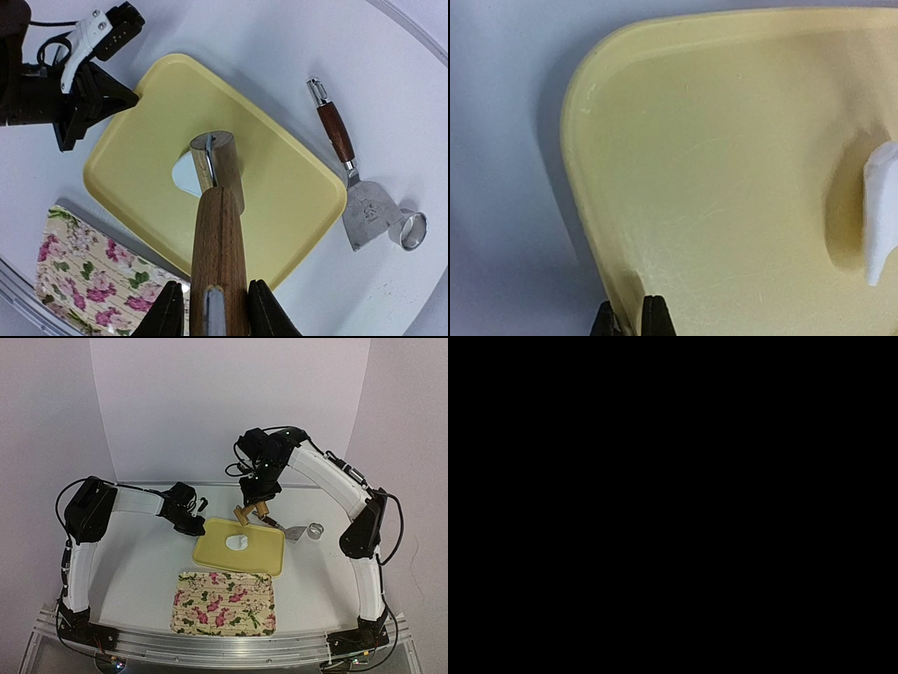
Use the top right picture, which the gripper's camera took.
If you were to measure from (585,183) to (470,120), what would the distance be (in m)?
0.042

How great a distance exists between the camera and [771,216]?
0.124 m

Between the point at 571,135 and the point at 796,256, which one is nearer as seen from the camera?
the point at 571,135

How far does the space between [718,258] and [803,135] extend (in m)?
0.062

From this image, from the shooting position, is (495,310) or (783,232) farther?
(783,232)

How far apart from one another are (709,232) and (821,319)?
8.4 centimetres

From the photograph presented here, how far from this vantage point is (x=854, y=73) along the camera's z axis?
0.151m

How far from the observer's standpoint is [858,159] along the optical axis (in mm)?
148

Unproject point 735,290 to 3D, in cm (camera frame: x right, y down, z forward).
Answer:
(2.4, 4.7, 11.8)

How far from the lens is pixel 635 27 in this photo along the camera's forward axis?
9.9 centimetres

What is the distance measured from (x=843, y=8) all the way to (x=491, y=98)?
174 mm

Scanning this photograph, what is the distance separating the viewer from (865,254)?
0.150m

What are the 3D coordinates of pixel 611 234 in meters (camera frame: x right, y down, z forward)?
(-0.019, 0.021, 0.100)

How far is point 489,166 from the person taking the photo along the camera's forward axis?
0.090 m

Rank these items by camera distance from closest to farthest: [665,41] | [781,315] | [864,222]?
[665,41] → [781,315] → [864,222]

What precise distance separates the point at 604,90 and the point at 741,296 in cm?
9.1

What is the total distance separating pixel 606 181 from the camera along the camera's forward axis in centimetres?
10.1

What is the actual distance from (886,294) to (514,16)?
23.7cm

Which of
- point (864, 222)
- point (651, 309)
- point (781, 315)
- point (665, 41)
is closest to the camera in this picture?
point (651, 309)

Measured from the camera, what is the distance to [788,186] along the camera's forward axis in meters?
0.128

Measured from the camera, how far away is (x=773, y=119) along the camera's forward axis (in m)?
0.126

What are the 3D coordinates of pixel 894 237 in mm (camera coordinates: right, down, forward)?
(122, 40, 152)
